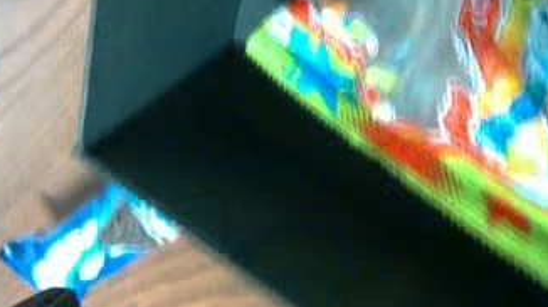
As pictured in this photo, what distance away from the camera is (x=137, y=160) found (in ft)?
0.69

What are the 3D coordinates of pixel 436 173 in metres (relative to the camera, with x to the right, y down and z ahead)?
(0.055, 0.007, 0.181)

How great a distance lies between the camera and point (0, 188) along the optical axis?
430 mm

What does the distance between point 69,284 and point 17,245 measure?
2.10 inches

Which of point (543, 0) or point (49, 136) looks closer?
point (543, 0)

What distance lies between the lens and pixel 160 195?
0.648ft

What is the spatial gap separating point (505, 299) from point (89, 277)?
0.23m

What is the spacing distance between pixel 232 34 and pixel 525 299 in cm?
16.6

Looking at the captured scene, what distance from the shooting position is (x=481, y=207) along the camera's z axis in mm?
174

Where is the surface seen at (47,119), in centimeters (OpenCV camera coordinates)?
(-14.5, -2.2, 36.8)

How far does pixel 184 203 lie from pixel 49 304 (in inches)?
4.01

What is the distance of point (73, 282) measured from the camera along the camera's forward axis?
0.33 metres

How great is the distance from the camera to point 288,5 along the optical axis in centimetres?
20.5

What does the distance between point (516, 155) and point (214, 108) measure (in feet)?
0.48

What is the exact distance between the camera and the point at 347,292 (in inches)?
7.10

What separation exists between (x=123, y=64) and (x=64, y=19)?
0.491 feet

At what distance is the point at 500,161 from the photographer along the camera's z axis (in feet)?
0.50

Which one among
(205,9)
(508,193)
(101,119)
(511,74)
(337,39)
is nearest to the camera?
(511,74)

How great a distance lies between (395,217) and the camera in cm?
22.0

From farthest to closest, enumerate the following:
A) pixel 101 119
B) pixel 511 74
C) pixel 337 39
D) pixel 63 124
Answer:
pixel 63 124 > pixel 101 119 > pixel 337 39 > pixel 511 74

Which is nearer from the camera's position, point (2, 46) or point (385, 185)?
point (385, 185)

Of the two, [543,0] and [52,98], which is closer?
[543,0]

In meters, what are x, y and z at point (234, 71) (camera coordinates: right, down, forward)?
(-0.018, -0.038, 0.253)
